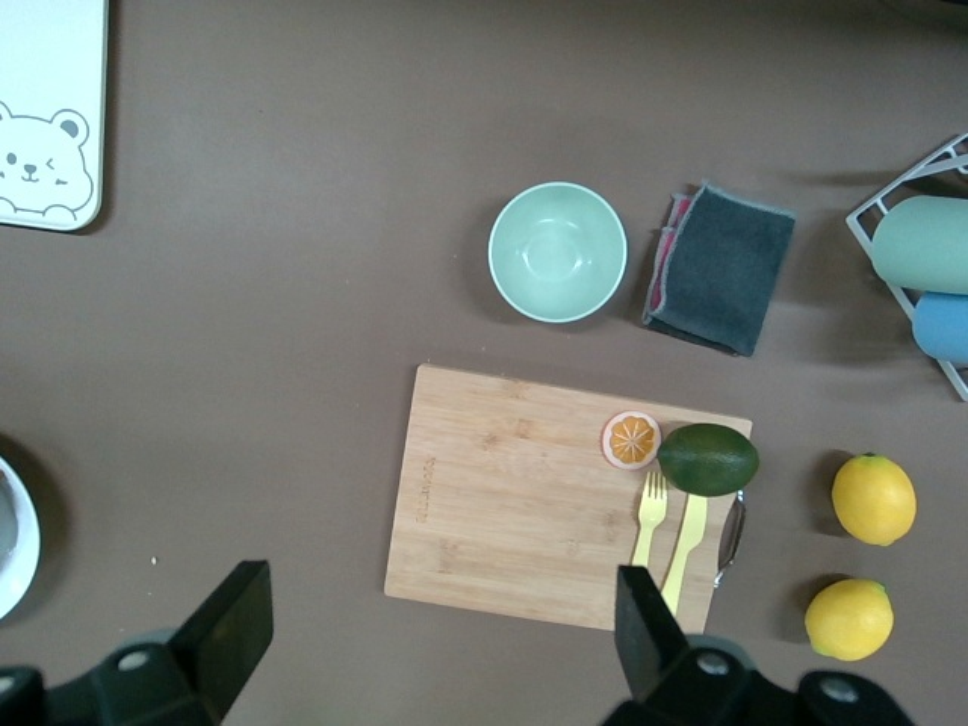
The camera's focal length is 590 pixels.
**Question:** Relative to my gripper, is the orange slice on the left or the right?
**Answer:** Right.

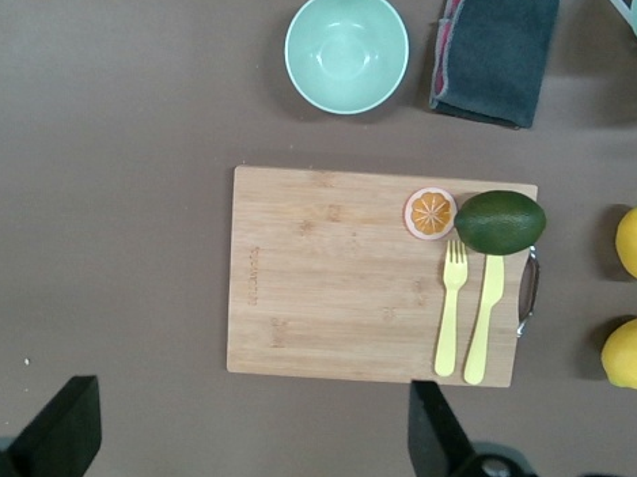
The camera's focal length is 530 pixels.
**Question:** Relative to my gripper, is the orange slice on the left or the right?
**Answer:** Right.

